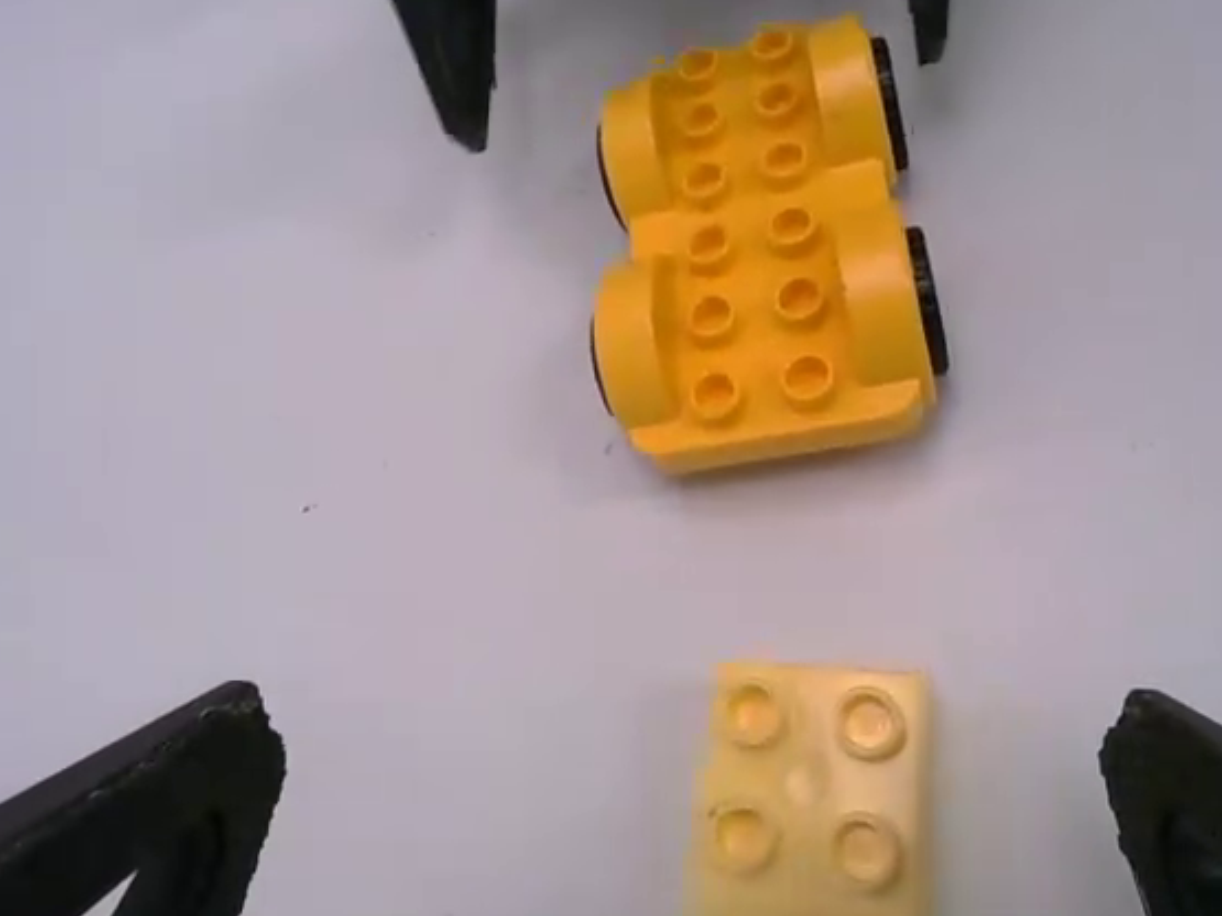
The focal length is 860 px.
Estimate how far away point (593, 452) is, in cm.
17.8
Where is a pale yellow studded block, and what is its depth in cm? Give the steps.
Location: (809, 837)
Edge pixels: (694, 803), (928, 803)
Span in pixels = 928 - 694 = 234 px
True span ≈ 3.2 cm
Depth = focal length * true span / span in pixels = 860 * 3.2 / 234 = 11.8 cm
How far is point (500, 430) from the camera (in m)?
0.19
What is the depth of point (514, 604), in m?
0.17
